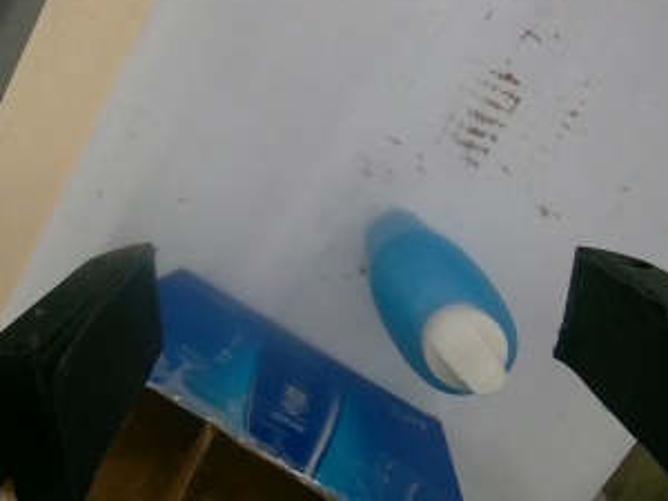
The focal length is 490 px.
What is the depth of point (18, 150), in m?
0.403
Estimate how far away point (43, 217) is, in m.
0.409
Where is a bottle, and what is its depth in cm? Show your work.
Pixel: (437, 299)
Edge pixels: (389, 336), (482, 274)
Size in the image = sqrt((482 - 389)^2 + (336 - 274)^2) = 112 px
True size ≈ 5.3 cm
Distance from the camera = focal length * true size / size in the image = 490 * 5.3 / 112 = 23.2 cm
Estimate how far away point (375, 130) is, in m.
0.371
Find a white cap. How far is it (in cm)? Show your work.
Pixel: (464, 337)
Edge pixels: (424, 349), (506, 349)
Size in the image = 506 - 424 = 82 px
True size ≈ 3.2 cm
Distance from the camera = focal length * true size / size in the image = 490 * 3.2 / 82 = 19.1 cm
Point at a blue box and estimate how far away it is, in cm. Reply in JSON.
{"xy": [237, 370], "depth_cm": 28.6}
